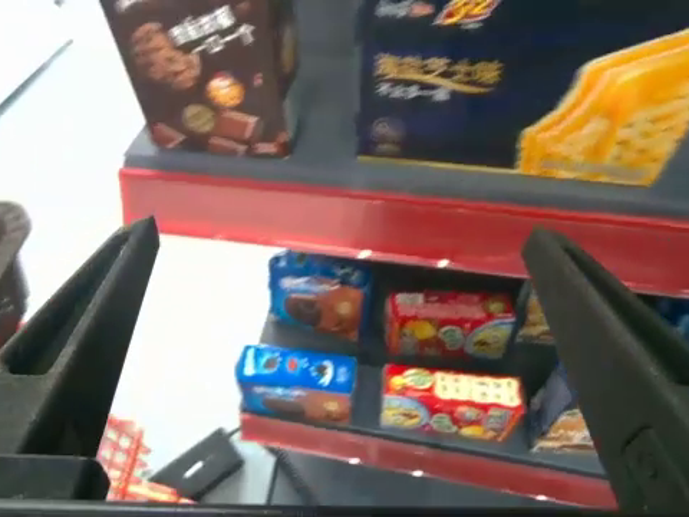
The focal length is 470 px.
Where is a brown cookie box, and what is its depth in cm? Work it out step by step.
Position in the image: (208, 72)
Edges: (129, 78), (289, 78)
Size in pixels = 289 − 129 = 160 px
Physical size ≈ 8.8 cm
Depth = focal length × physical size ÷ size in pixels = 470 × 8.8 ÷ 160 = 25.9 cm
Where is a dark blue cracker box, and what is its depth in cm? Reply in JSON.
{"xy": [546, 86], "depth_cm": 22.0}
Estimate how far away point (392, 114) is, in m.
0.251
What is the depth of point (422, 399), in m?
0.513
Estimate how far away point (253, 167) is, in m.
0.278
